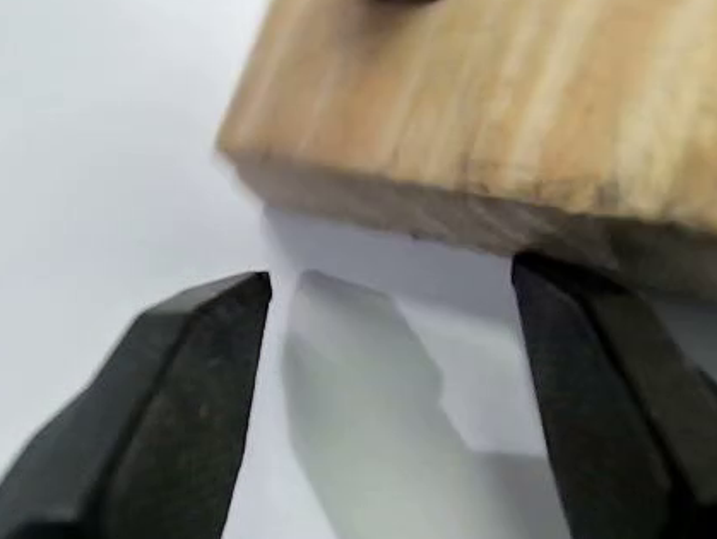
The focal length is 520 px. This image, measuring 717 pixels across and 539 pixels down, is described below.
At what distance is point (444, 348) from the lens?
0.346ft

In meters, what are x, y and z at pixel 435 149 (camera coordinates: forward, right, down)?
(0.079, 0.012, -0.018)

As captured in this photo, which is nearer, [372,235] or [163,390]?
[163,390]

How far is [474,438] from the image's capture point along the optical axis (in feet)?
0.320

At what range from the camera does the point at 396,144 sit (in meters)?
0.083

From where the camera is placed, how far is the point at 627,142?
6.7cm

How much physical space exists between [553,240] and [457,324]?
31mm

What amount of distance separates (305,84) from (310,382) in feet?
0.197

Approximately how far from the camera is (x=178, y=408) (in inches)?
2.51

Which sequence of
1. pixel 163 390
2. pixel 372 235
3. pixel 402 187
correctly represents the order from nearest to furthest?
pixel 163 390 < pixel 402 187 < pixel 372 235

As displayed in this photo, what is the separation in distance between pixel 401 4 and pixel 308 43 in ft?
0.065

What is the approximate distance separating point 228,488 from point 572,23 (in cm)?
8.4

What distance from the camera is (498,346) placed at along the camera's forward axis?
10.3cm

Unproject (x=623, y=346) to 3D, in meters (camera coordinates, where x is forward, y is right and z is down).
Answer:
(0.061, 0.031, 0.009)

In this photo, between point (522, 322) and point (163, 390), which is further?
point (522, 322)

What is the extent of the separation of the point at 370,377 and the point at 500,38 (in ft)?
0.219

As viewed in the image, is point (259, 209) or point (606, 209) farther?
point (259, 209)

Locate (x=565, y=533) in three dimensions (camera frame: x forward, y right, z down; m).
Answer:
(0.087, 0.034, 0.044)

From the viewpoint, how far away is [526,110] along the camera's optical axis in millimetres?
73

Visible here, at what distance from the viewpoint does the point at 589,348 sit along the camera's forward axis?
0.210 ft

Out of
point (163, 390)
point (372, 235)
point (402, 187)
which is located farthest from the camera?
point (372, 235)

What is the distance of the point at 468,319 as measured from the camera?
0.349 ft
